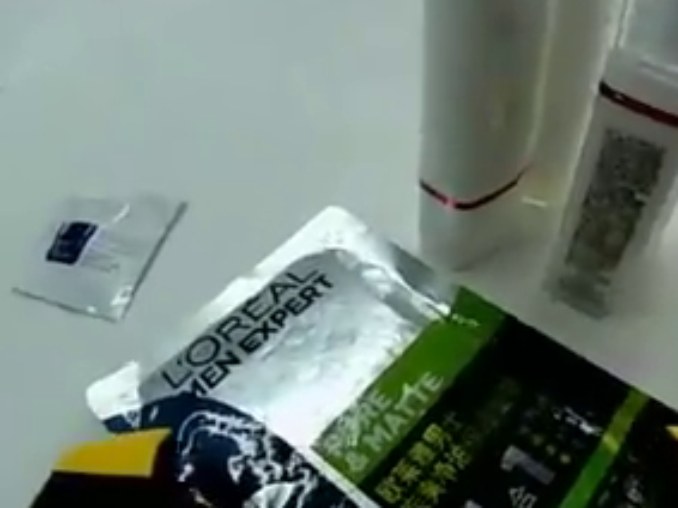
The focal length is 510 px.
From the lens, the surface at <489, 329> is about 15.6 centimeters away.
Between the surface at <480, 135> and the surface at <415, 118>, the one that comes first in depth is the surface at <480, 135>.
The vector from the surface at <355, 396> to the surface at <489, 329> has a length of 4.8 centimeters.
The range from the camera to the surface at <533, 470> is 12.4 centimeters.
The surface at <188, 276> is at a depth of 18.8 centimeters.
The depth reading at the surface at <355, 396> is 14.5 centimeters.
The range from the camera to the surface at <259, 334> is 16.4 centimeters.
